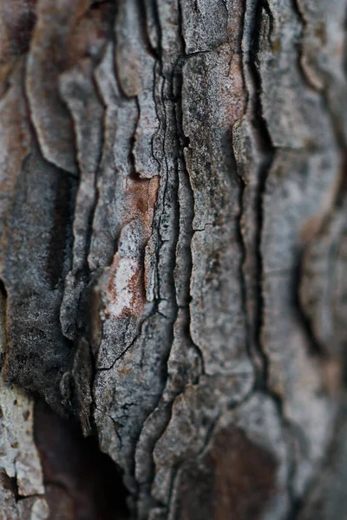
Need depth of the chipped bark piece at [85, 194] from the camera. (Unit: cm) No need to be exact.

~19cm.

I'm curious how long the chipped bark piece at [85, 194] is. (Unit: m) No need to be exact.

~0.07m.

